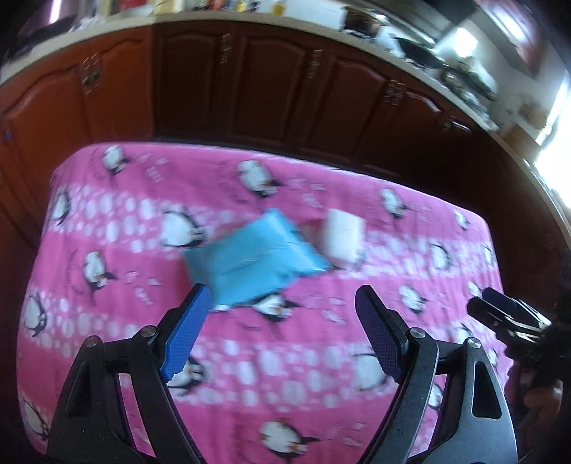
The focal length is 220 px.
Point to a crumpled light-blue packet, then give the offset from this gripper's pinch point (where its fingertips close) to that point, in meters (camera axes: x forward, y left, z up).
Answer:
(253, 257), offset (0.059, 0.025, 0.014)

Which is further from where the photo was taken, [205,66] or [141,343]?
[205,66]

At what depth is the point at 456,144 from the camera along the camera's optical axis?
3.310ft

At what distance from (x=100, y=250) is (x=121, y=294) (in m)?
0.06

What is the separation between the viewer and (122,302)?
0.547 feet

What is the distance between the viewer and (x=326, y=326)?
0.21 metres

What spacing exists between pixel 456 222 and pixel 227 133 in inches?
43.26

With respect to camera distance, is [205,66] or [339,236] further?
[205,66]

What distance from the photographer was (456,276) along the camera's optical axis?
0.953ft

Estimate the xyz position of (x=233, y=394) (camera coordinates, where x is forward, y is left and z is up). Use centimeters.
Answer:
(14.9, 4.2, -13.9)

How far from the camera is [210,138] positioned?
3.557 feet

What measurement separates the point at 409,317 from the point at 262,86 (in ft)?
3.43

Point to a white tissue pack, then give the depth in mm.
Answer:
(343, 236), 239 mm

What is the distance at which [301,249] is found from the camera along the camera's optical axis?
207mm

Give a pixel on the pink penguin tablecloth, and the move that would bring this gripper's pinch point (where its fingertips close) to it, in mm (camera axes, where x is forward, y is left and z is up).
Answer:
[118, 221], offset (73, 191, 48)

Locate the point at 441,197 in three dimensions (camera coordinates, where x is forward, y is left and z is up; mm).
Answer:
(1365, -1226, 281)

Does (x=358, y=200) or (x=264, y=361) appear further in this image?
(x=358, y=200)

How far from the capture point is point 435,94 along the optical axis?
0.78 meters

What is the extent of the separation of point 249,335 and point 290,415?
3.45 inches

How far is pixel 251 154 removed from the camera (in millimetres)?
254
